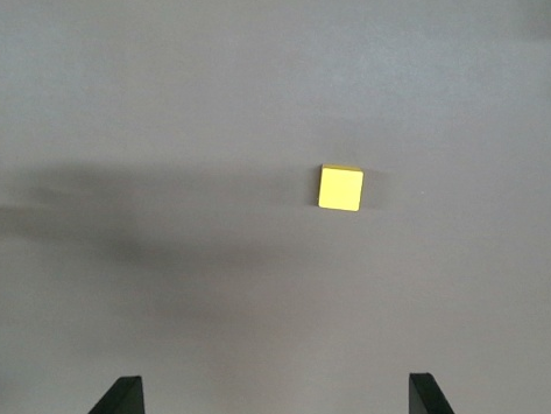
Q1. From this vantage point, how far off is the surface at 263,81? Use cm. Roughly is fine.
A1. 58 cm

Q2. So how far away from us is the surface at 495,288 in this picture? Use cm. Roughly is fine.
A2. 60 cm

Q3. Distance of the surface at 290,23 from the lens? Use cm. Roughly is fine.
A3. 56 cm

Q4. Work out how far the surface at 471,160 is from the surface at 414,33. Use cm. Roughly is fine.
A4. 18 cm

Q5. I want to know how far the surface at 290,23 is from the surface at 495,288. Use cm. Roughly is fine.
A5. 44 cm

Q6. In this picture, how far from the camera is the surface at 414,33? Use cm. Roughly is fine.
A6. 55 cm

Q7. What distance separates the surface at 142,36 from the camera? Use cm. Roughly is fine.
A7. 58 cm

